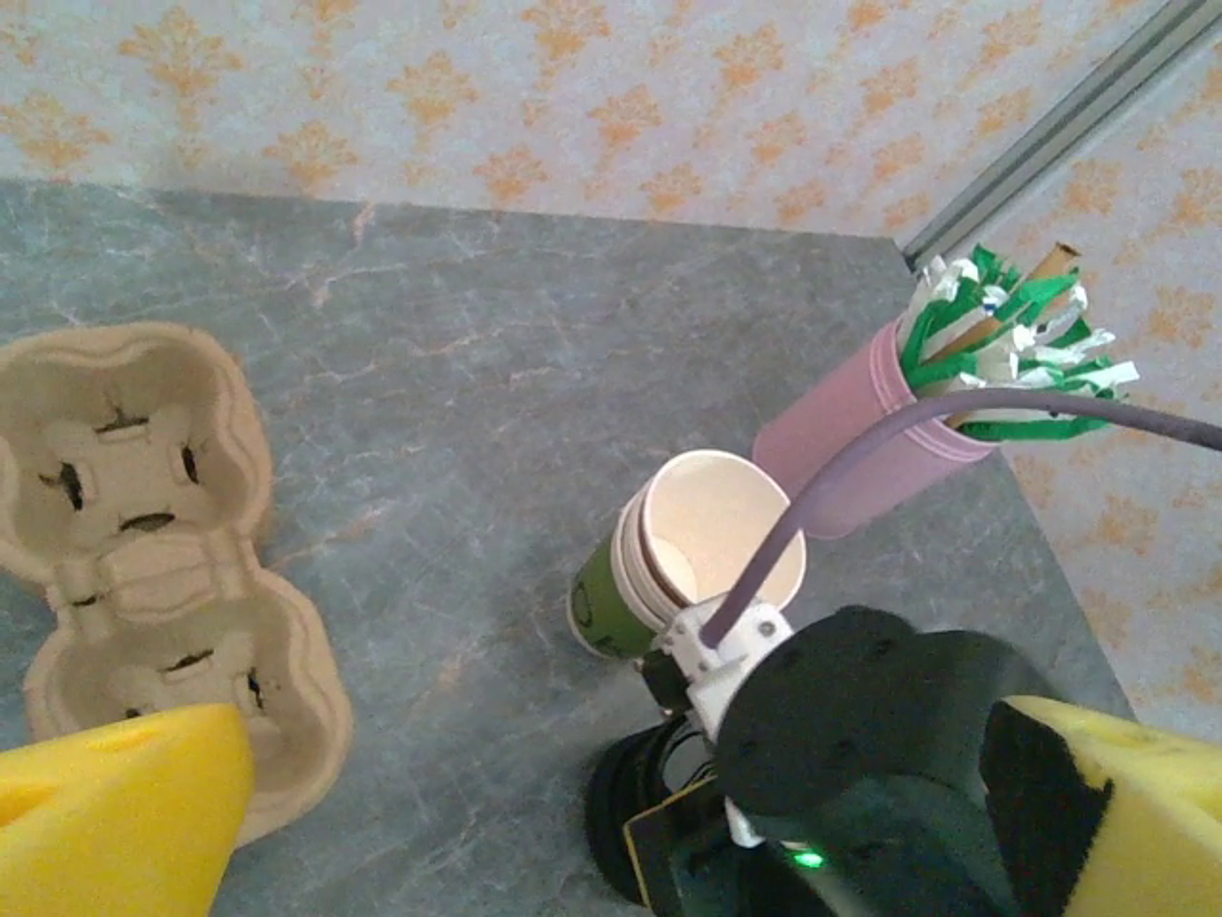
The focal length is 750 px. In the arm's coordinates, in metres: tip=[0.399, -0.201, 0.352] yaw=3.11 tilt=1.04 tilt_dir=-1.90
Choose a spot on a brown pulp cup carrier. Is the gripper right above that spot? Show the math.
Brown pulp cup carrier: pixel (134, 444)
Going straight down, the gripper lands at: (314, 845)
Error right in the image ≈ -0.115 m
Error up in the image ≈ 0.157 m
Image right, in the arm's axes = (cos(yaw), sin(yaw)) = (cos(3.11), sin(3.11)) = (-1.000, 0.032)
Image up, in the arm's axes = (-sin(yaw), cos(yaw)) = (-0.032, -1.000)
Move = error right * image right + error up * image up = -0.115 * (-1.000, 0.032) + 0.157 * (-0.032, -1.000) = (0.110, -0.161) m
Target = tip + move = (0.399, -0.201) + (0.110, -0.161) = (0.509, -0.362) m
Distance to move = sqrt(0.110^2 + (-0.161)^2) = 0.195 m
Lined up (within 0.02 m)? 0.195 >= 0.02, so no
